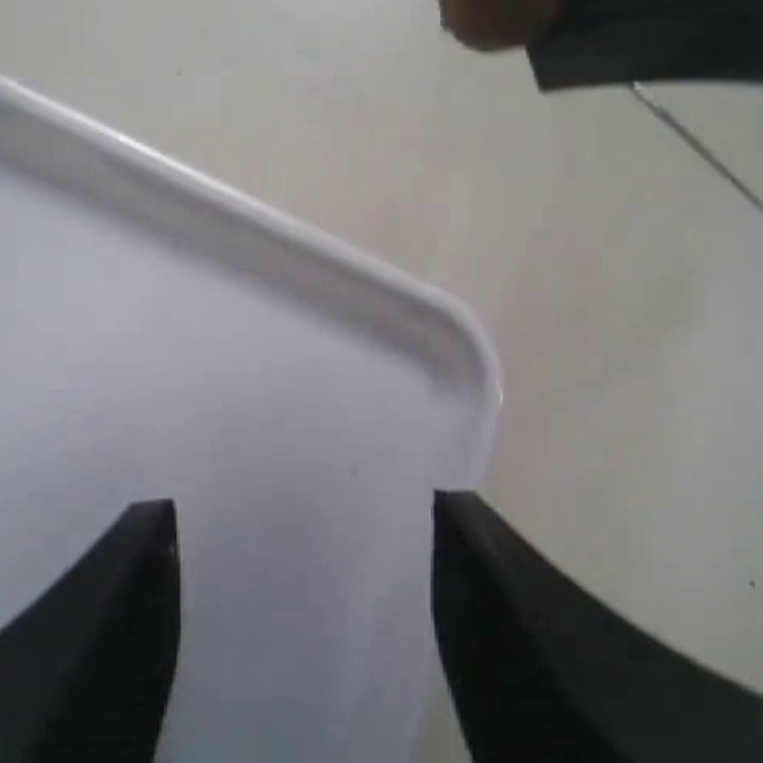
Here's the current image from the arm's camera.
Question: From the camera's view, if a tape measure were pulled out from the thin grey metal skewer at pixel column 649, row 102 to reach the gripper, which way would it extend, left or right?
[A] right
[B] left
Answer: B

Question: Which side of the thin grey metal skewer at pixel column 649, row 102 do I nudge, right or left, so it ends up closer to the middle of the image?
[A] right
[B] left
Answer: A

